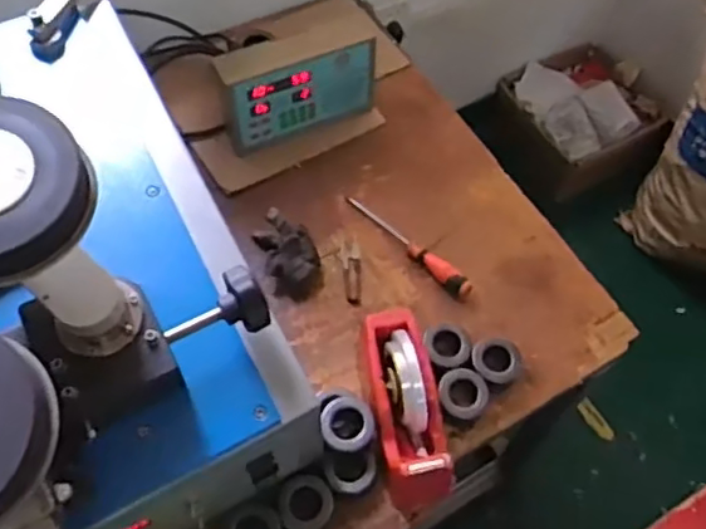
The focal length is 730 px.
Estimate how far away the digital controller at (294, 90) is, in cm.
105.1
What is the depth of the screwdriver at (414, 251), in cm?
100.8
